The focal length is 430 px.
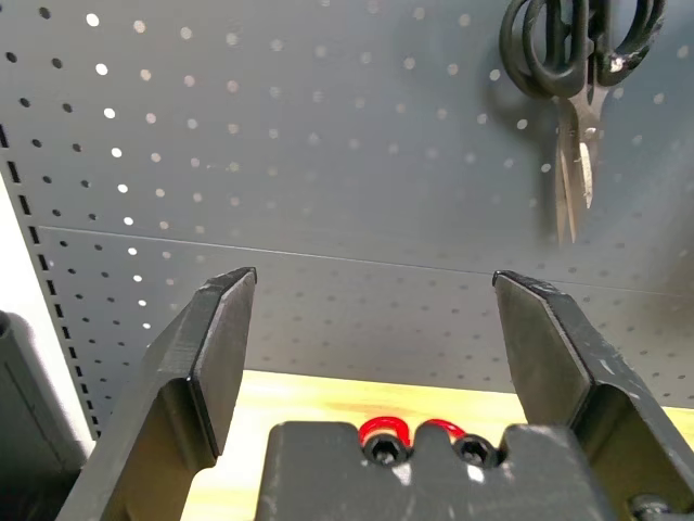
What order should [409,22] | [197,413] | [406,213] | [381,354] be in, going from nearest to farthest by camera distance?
[197,413] < [409,22] < [406,213] < [381,354]

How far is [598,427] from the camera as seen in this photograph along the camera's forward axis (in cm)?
7.9

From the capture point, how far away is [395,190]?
0.880 feet

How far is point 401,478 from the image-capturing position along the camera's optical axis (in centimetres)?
5.7

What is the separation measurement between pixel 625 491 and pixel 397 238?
222 millimetres

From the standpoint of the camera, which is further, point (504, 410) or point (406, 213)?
point (504, 410)

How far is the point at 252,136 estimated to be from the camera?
250 millimetres

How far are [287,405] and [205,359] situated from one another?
0.267 meters

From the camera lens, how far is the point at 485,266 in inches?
11.76

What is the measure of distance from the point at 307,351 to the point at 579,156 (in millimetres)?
232

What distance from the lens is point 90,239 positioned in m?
0.288

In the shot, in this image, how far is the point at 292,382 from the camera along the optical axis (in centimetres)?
35.3

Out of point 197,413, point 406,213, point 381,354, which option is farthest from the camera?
point 381,354

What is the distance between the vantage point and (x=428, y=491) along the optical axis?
55 millimetres

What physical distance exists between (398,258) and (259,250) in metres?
0.095

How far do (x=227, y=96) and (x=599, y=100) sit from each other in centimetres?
19.3

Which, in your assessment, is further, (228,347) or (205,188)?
(205,188)

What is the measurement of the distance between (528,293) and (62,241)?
0.990ft

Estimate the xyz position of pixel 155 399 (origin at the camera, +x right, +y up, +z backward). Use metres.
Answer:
(-0.034, -0.025, -0.076)

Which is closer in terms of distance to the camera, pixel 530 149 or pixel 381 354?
pixel 530 149

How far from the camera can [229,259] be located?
0.970ft

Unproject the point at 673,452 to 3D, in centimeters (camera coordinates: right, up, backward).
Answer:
(5.0, -2.9, -6.4)

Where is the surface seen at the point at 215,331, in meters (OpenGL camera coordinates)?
(-0.029, -0.016, -0.095)
